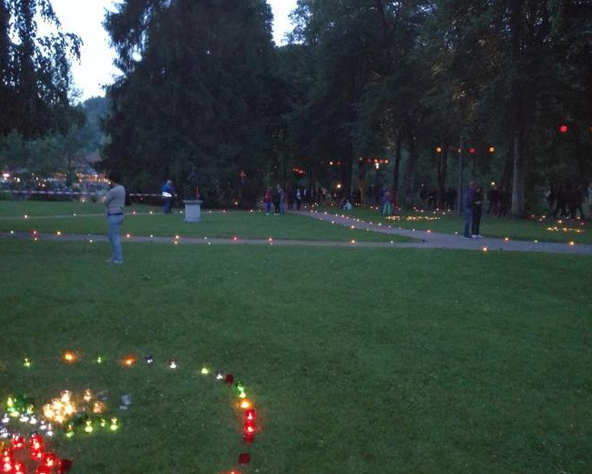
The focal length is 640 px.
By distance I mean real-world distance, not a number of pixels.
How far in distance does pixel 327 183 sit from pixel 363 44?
2914cm

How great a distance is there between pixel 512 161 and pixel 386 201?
10962mm

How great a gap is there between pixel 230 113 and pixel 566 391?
139ft

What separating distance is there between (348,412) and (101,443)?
1940 millimetres

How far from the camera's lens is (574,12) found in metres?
23.1

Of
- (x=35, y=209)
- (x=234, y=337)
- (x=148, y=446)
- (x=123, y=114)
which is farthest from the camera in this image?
(x=123, y=114)

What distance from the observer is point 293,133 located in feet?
184

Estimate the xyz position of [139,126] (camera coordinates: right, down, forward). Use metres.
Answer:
(-10.91, -7.69, 44.84)

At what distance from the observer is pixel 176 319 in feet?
27.5

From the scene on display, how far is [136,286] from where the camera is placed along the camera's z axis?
421 inches

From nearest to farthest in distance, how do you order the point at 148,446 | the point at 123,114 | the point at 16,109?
1. the point at 148,446
2. the point at 16,109
3. the point at 123,114

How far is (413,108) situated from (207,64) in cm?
1442

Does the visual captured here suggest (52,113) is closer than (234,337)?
No

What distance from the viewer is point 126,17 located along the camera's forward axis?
145ft

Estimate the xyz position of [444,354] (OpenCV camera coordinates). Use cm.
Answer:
(161, 127, 695)

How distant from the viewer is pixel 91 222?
2691 centimetres

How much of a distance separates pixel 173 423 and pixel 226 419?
16.2 inches

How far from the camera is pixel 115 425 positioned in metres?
4.98

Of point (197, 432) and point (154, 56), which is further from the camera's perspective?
point (154, 56)

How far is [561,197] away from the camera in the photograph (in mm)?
36514

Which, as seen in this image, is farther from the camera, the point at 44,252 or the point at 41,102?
the point at 41,102

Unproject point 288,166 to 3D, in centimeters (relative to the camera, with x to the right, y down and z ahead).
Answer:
(-81, -741, 6751)

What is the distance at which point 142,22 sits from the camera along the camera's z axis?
146ft
